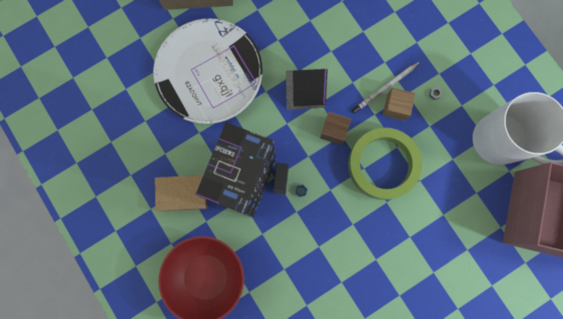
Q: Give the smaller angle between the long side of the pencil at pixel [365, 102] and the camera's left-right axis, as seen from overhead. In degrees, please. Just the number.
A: 37
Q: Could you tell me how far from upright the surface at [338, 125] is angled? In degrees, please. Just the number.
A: 90
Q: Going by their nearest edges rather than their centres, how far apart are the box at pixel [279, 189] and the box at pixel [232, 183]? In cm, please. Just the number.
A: 0.7
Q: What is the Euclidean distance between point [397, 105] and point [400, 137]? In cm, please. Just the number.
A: 4.6
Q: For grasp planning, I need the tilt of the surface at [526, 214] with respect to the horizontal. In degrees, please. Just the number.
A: 90
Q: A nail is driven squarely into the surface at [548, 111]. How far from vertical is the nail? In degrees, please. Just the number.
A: 90
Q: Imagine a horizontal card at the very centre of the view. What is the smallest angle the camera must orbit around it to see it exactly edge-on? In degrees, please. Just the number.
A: 81
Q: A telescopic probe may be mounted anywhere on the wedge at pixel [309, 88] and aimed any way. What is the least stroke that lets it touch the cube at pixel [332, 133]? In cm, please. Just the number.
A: 1.5
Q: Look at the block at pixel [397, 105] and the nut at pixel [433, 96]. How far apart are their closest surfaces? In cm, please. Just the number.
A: 3.0
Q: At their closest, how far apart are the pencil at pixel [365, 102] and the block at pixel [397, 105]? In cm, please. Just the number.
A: 0.5
